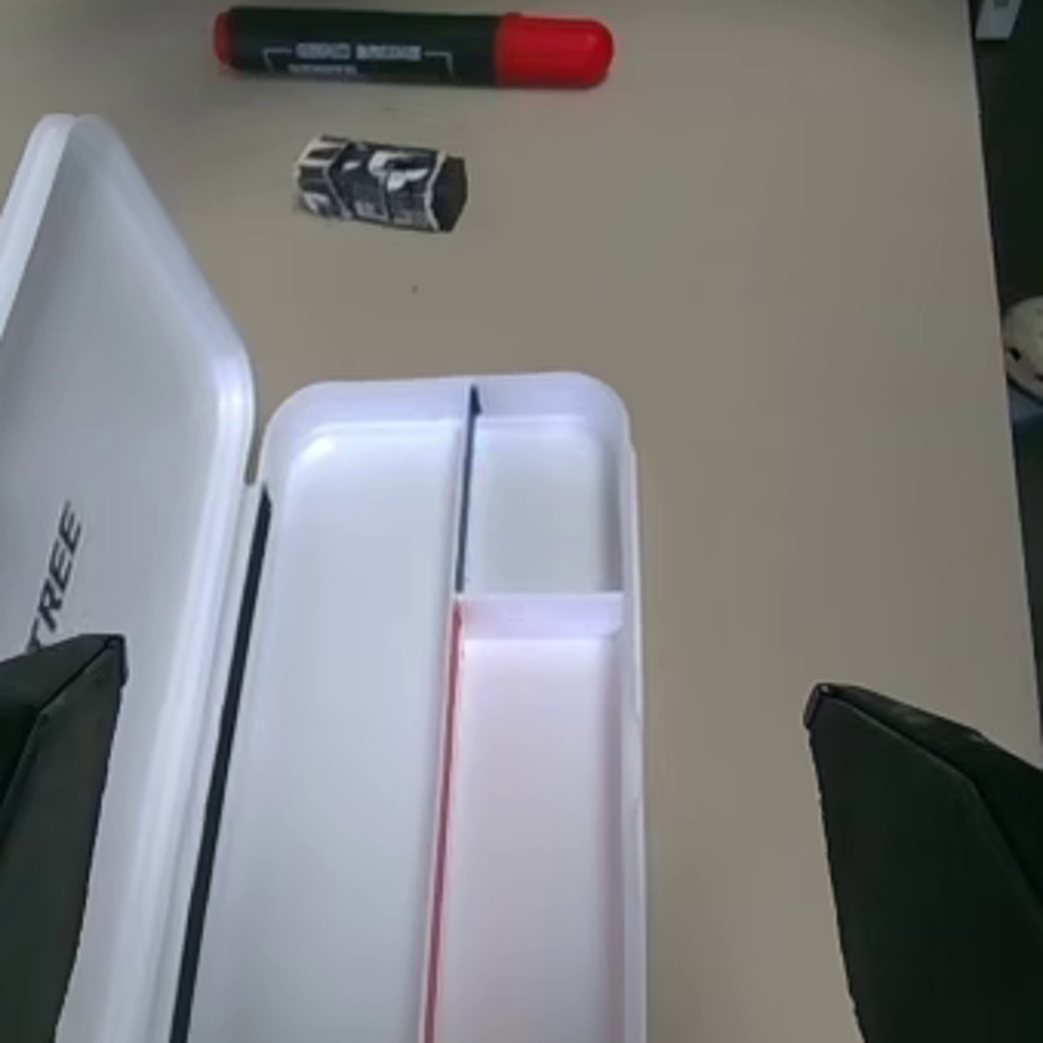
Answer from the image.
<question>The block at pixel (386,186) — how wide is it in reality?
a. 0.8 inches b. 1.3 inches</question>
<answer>a. 0.8 inches</answer>
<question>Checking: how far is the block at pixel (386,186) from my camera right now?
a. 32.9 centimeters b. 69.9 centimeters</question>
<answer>a. 32.9 centimeters</answer>
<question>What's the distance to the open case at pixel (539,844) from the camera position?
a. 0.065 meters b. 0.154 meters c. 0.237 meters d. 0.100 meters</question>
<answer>c. 0.237 meters</answer>
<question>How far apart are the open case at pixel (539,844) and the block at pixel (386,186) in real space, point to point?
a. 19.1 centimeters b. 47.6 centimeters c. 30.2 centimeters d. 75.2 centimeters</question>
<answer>a. 19.1 centimeters</answer>
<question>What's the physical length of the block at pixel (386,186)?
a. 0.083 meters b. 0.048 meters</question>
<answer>b. 0.048 meters</answer>
